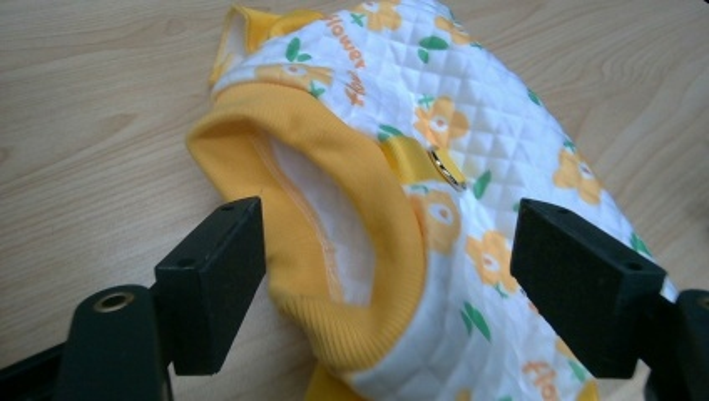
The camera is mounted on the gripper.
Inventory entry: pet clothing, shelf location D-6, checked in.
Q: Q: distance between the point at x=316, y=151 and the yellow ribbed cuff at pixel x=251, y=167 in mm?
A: 28 millimeters
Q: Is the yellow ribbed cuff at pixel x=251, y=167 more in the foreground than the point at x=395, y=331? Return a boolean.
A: False
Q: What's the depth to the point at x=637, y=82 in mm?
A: 244 millimeters
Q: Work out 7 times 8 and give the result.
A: 7 times 8 is 56.
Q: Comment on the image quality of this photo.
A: The photo is a little soft and dim, but the main subject is still easy to make out.
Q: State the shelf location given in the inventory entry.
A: The shelf location is D-6.
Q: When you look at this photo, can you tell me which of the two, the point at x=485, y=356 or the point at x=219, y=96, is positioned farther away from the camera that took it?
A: The point at x=219, y=96
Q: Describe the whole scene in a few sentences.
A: A small quilted garment, white with orange-yellow flowers and green leaves, lies on a light wood-grain surface. Its yellow ribbed opening faces the camera, and a yellow strap with a metal ring is attached near it. Black gripper fingers reach in from the lower left and lower right.
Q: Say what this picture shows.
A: A white quilted garment with a yellow ribbed collar and a flower print lies on a wood-grain surface between two black gripper fingers.
